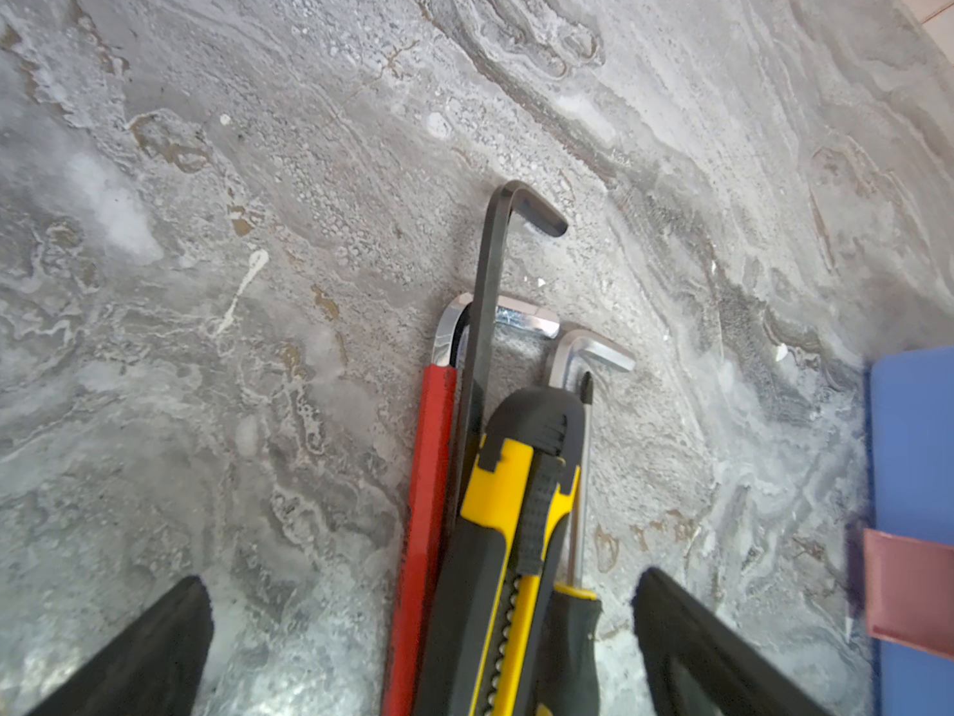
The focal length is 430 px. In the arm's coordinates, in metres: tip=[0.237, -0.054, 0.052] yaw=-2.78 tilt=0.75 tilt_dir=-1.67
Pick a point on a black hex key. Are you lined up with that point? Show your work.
Black hex key: pixel (483, 325)
Spot straight below the gripper: (360, 549)
Gap right in the picture ≈ 0.036 m
Gap up in the picture ≈ 0.067 m
Picture right, in the arm's axes = (cos(yaw), sin(yaw)) = (cos(-2.78), sin(-2.78)) = (-0.935, -0.354)
Picture up, in the arm's axes = (-sin(yaw), cos(yaw)) = (0.354, -0.935)
Move = gap right × picture right + gap up × picture up = 0.036 × (-0.935, -0.354) + 0.067 × (0.354, -0.935) = (-0.010, -0.075) m
Goal = tip + move = (0.237, -0.054) + (-0.010, -0.075) = (0.227, -0.129) m
Distance to move = √((-0.010)² + (-0.075)²) = 0.076 m
Lined up (within 0.02 m)? 0.076 ≥ 0.02, so no
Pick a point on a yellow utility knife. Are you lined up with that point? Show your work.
Yellow utility knife: pixel (517, 519)
Spot straight below the gripper: (360, 549)
Gap right in the picture ≈ 0.040 m
Gap up in the picture ≈ 0.009 m
Picture right, in the arm's axes = (cos(yaw), sin(yaw)) = (cos(-2.78), sin(-2.78)) = (-0.935, -0.354)
Picture up, in the arm's axes = (-sin(yaw), cos(yaw)) = (0.354, -0.935)
Move = gap right × picture right + gap up × picture up = 0.040 × (-0.935, -0.354) + 0.009 × (0.354, -0.935) = (-0.034, -0.023) m
Goal = tip + move = (0.237, -0.054) + (-0.034, -0.023) = (0.203, -0.077) m
Distance to move = √((-0.034)² + (-0.023)²) = 0.041 m
Lined up (within 0.02 m)? 0.041 ≥ 0.02, so no
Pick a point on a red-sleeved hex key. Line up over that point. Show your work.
Red-sleeved hex key: pixel (433, 460)
Spot straight below the gripper: (360, 549)
Gap right in the picture ≈ 0.020 m
Gap up in the picture ≈ 0.025 m
Picture right, in the arm's axes = (cos(yaw), sin(yaw)) = (cos(-2.78), sin(-2.78)) = (-0.935, -0.354)
Picture up, in the arm's axes = (-sin(yaw), cos(yaw)) = (0.354, -0.935)
Move = gap right × picture right + gap up × picture up = 0.020 × (-0.935, -0.354) + 0.025 × (0.354, -0.935) = (-0.010, -0.030) m
Goal = tip + move = (0.237, -0.054) + (-0.010, -0.030) = (0.227, -0.084) m
Distance to move = √((-0.010)² + (-0.030)²) = 0.032 m
Already lined up (within 0.02 m)? 0.032 ≥ 0.02, so no
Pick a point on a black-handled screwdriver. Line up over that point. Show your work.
Black-handled screwdriver: pixel (573, 647)
Spot straight below the gripper: (360, 549)
Gap right in the picture ≈ 0.070 m
Gap up in the picture ≈ -0.032 m
Picture right, in the arm's axes = (cos(yaw), sin(yaw)) = (cos(-2.78), sin(-2.78)) = (-0.935, -0.354)
Picture up, in the arm's axes = (-sin(yaw), cos(yaw)) = (0.354, -0.935)
Move = gap right × picture right + gap up × picture up = 0.070 × (-0.935, -0.354) + (-0.032) × (0.354, -0.935) = (-0.077, 0.005) m
Goal = tip + move = (0.237, -0.054) + (-0.077, 0.005) = (0.160, -0.049) m
Distance to move = √((-0.077)² + 0.005²) = 0.077 m
Already lined up (within 0.02 m)? 0.077 ≥ 0.02, so no
